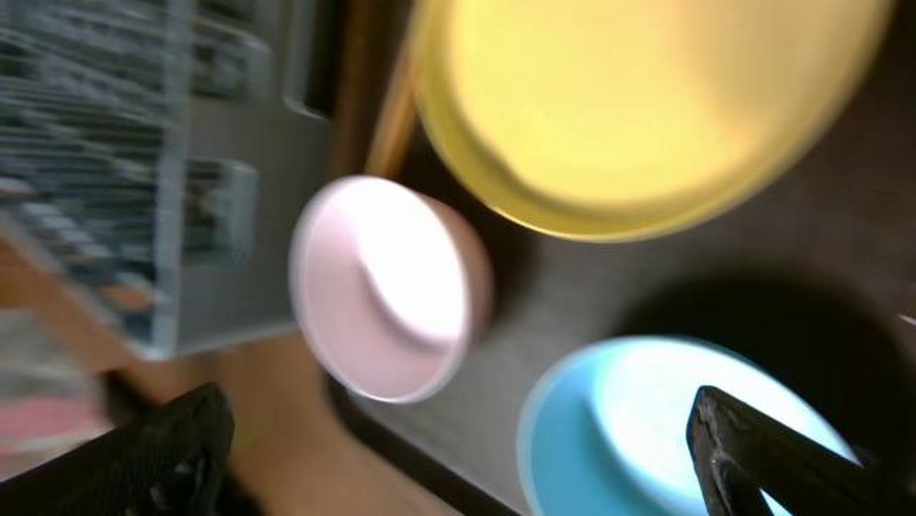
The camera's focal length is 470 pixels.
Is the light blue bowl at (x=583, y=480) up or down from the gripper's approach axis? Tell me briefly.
It's down in the gripper's frame.
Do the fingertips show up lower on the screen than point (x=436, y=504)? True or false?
False.
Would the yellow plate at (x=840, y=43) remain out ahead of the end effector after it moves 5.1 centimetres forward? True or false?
True
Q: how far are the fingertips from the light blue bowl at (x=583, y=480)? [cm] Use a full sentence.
The gap from the gripper tips to the light blue bowl is around 15.8 centimetres.
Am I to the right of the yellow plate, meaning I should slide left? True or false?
False
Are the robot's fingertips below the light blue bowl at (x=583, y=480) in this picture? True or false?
False.
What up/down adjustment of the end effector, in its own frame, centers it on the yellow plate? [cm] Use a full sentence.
Looking through the wrist camera, the vertical separation between the gripper's forward line and the yellow plate is 7.2 centimetres up.
